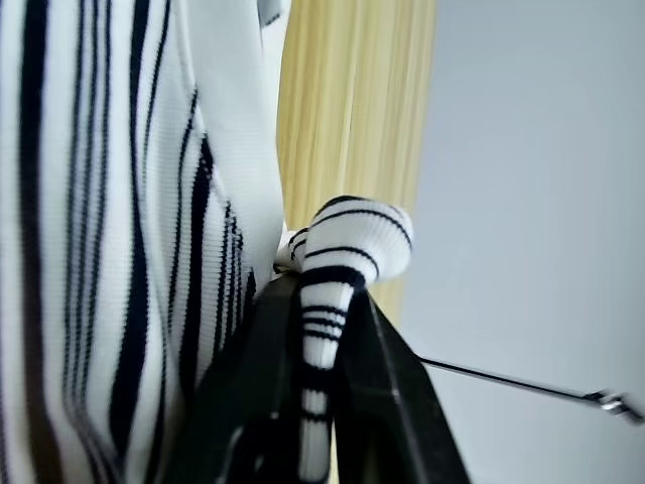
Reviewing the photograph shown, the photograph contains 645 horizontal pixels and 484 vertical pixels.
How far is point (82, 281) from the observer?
0.220ft

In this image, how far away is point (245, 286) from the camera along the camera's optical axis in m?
0.08

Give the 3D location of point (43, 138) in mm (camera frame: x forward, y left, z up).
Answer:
(62, 57, 25)

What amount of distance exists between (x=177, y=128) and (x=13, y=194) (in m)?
0.04

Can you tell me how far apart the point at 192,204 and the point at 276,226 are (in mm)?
27

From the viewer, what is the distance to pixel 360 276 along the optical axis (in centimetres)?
6.2

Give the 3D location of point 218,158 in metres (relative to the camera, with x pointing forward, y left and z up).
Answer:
(0.075, 0.025, 0.025)

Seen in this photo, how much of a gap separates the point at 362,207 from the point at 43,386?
81 millimetres

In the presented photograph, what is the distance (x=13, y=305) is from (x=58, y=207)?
2.3 cm

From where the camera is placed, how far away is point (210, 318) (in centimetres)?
7.3

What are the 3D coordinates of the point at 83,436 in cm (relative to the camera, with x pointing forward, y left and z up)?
(7.0, 5.5, -4.1)

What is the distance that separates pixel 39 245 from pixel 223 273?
0.04 meters

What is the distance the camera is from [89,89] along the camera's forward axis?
6.6 centimetres

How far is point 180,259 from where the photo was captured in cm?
7.0

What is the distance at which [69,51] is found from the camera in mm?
62

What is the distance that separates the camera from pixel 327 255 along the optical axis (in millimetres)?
66

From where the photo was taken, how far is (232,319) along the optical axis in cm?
7.6
